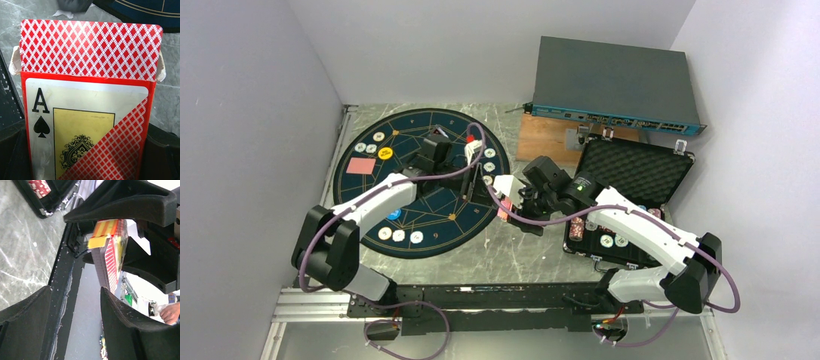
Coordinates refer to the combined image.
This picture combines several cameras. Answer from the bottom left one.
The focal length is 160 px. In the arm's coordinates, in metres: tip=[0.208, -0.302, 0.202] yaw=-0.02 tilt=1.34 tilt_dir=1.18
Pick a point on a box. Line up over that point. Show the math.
Box: pixel (112, 251)
Going straight down, the gripper lands at: (75, 289)
Gap right in the picture ≈ 0.006 m
Gap up in the picture ≈ 0.033 m
Picture right, in the arm's axes = (cos(yaw), sin(yaw)) = (cos(-0.02), sin(-0.02)) = (1.000, -0.020)
Picture up, in the arm's axes = (-sin(yaw), cos(yaw)) = (0.020, 1.000)
Move = gap right · picture right + gap up · picture up = 0.006 · (1.000, -0.020) + 0.033 · (0.020, 1.000) = (0.007, 0.033) m
Target = tip + move = (0.208, -0.302) + (0.007, 0.033) = (0.215, -0.269) m
Length of the move = √(0.007² + 0.033²) = 0.034 m
Lined up already (within 0.02 m)? 0.034 ≥ 0.02, so no
